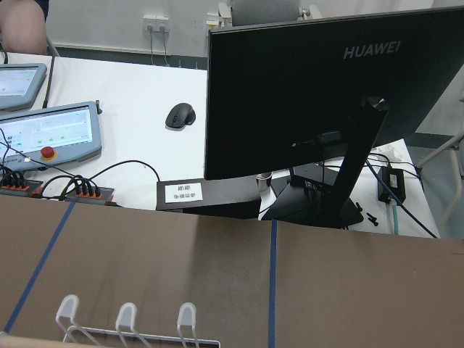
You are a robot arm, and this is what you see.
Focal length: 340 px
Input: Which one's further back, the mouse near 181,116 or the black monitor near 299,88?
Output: The mouse.
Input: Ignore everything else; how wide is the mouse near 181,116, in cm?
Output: Roughly 9.1 centimeters.
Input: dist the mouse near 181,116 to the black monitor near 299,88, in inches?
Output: Roughly 19.7 inches.
